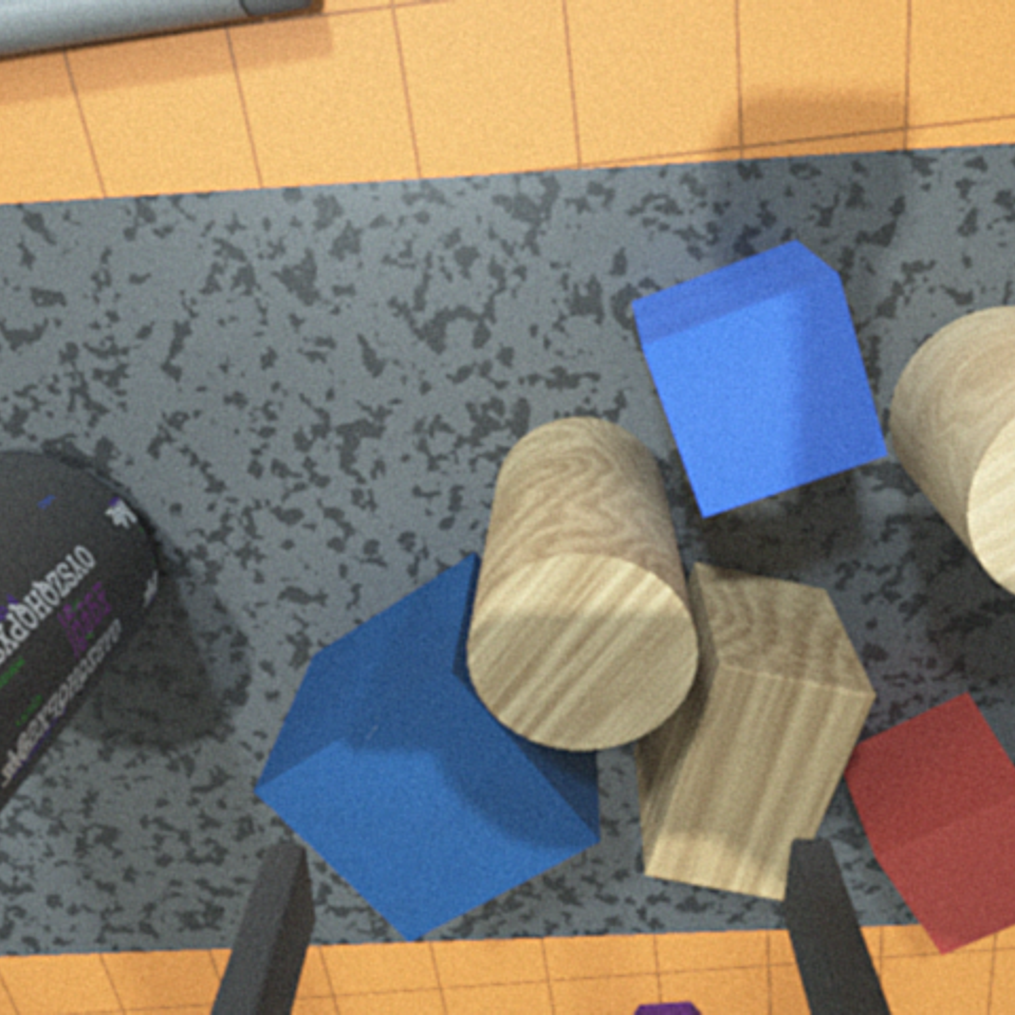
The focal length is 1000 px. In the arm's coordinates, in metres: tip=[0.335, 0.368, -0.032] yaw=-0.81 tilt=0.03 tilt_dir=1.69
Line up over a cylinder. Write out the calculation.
Cylinder: pixel (582, 591)
Going straight down, the gripper lands at: (557, 595)
Offset right in the picture ~ 0.004 m
Offset up in the picture ~ 0.000 m
Picture right, in the arm's axes = (cos(yaw), sin(yaw)) = (cos(-0.81), sin(-0.81)) = (0.689, -0.724)
Picture up, in the arm's axes = (-sin(yaw), cos(yaw)) = (0.724, 0.689)
Move = offset right * picture right + offset up * picture up = 0.004 * (0.689, -0.724) + 0.000 * (0.724, 0.689) = (0.003, -0.003) m
Target = tip + move = (0.335, 0.368) + (0.003, -0.003) = (0.338, 0.365) m
Length of the move = sqrt(0.003**2 + (-0.003)**2) = 0.004 m
Lined up before the move (within 0.02 m)? 0.004 < 0.02, so yes
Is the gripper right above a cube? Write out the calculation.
Cube: pixel (423, 768)
Going straight down, the gripper lands at: (557, 595)
Offset right in the picture ~ -0.026 m
Offset up in the picture ~ -0.048 m
Picture right, in the arm's axes = (cos(yaw), sin(yaw)) = (cos(-0.81), sin(-0.81)) = (0.689, -0.724)
Picture up, in the arm's axes = (-sin(yaw), cos(yaw)) = (0.724, 0.689)
Move = offset right * picture right + offset up * picture up = -0.026 * (0.689, -0.724) + (-0.048) * (0.724, 0.689) = (-0.053, -0.014) m
Target = tip + move = (0.335, 0.368) + (-0.053, -0.014) = (0.282, 0.354) m
Length of the move = sqrt((-0.053)**2 + (-0.014)**2) = 0.055 m
Lined up (within 0.02 m)? 0.055 >= 0.02, so no
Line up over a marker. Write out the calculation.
Marker: pixel (41, 24)
Going straight down, the gripper lands at: (557, 595)
Offset right in the picture ~ -0.091 m
Offset up in the picture ~ 0.083 m
Picture right, in the arm's axes = (cos(yaw), sin(yaw)) = (cos(-0.81), sin(-0.81)) = (0.689, -0.724)
Picture up, in the arm's axes = (-sin(yaw), cos(yaw)) = (0.724, 0.689)
Move = offset right * picture right + offset up * picture up = -0.091 * (0.689, -0.724) + 0.083 * (0.724, 0.689) = (-0.003, 0.123) m
Target = tip + move = (0.335, 0.368) + (-0.003, 0.123) = (0.332, 0.491) m
Length of the move = sqrt((-0.003)**2 + 0.123**2) = 0.123 m
Lined up before the move (within 0.02 m)? 0.123 >= 0.02, so no
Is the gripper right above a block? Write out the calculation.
Block: pixel (760, 377)
Going straight down, the gripper lands at: (557, 595)
Offset right in the picture ~ 0.035 m
Offset up in the picture ~ 0.026 m
Picture right, in the arm's axes = (cos(yaw), sin(yaw)) = (cos(-0.81), sin(-0.81)) = (0.689, -0.724)
Picture up, in the arm's axes = (-sin(yaw), cos(yaw)) = (0.724, 0.689)
Move = offset right * picture right + offset up * picture up = 0.035 * (0.689, -0.724) + 0.026 * (0.724, 0.689) = (0.043, -0.007) m
Target = tip + move = (0.335, 0.368) + (0.043, -0.007) = (0.378, 0.361) m
Length of the move = sqrt(0.043**2 + (-0.007)**2) = 0.044 m
Lined up (within 0.02 m)? 0.044 >= 0.02, so no
